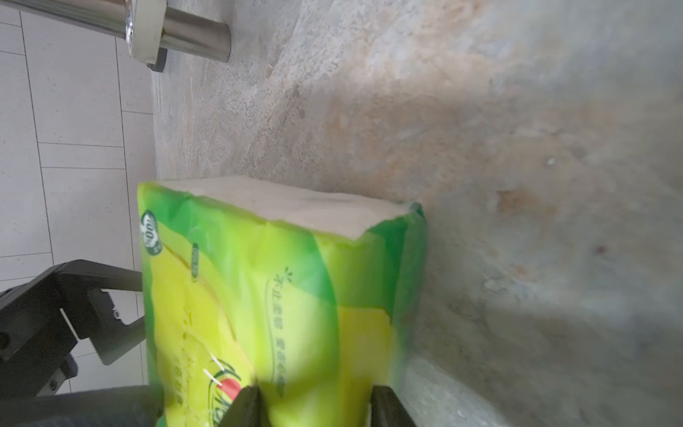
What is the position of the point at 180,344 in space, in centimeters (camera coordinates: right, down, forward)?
(-6.8, 5.1, 11.9)

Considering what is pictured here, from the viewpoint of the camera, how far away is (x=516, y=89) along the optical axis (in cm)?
8.8

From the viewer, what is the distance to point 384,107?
0.122 metres

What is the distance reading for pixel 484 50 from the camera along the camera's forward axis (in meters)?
0.093

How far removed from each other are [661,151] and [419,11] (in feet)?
0.250

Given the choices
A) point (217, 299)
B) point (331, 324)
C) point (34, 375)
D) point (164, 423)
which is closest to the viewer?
point (331, 324)

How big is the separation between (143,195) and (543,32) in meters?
0.153

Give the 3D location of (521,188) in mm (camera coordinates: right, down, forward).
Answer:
(48, -6, 88)

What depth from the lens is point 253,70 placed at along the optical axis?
0.207 metres

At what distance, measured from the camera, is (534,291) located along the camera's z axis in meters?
0.086

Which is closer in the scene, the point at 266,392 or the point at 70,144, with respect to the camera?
the point at 266,392

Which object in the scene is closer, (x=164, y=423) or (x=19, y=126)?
(x=164, y=423)

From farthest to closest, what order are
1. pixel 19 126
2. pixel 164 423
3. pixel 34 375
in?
pixel 19 126 > pixel 34 375 > pixel 164 423

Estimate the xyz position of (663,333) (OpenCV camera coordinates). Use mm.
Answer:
(67, 24, 69)

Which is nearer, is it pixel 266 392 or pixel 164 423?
pixel 266 392

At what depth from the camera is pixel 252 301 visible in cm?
8.4

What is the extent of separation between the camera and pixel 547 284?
8.4cm

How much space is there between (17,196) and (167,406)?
23.53 inches

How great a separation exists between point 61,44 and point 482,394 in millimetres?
737

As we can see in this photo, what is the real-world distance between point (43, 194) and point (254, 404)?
662 mm

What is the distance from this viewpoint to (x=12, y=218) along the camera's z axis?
0.471m

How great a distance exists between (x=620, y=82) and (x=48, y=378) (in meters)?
0.286

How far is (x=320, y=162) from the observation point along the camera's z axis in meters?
0.156
